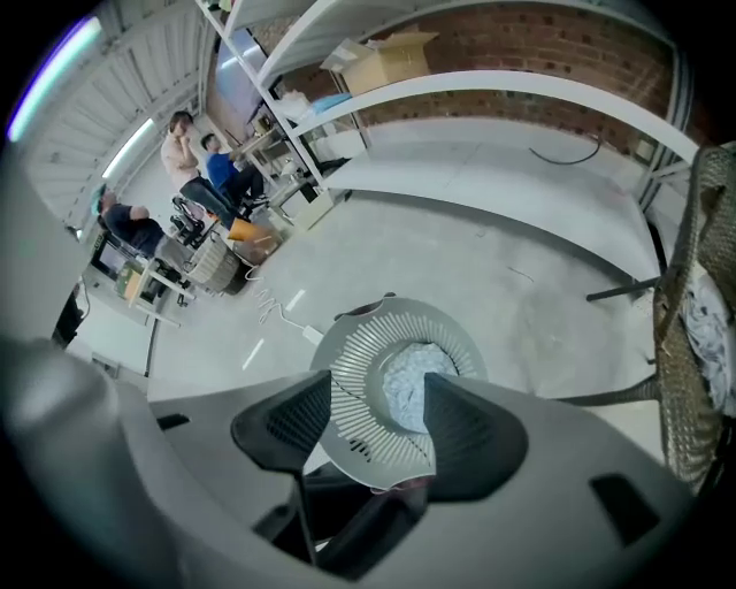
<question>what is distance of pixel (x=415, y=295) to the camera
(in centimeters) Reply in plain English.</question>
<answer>Along the camera's viewing axis, pixel (x=415, y=295) is 67.1 centimeters out.</answer>
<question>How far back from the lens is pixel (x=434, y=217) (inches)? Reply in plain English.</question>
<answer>The distance between the lens and pixel (x=434, y=217) is 32.8 inches.</answer>
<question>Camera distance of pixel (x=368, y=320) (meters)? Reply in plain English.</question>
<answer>The distance from the camera to pixel (x=368, y=320) is 0.410 meters.</answer>
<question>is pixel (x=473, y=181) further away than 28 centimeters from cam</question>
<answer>yes</answer>
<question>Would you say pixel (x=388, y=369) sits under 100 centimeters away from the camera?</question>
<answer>yes</answer>
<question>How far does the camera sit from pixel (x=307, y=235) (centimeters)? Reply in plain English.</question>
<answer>Pixel (x=307, y=235) lies at roughly 118.7 centimeters from the camera.</answer>
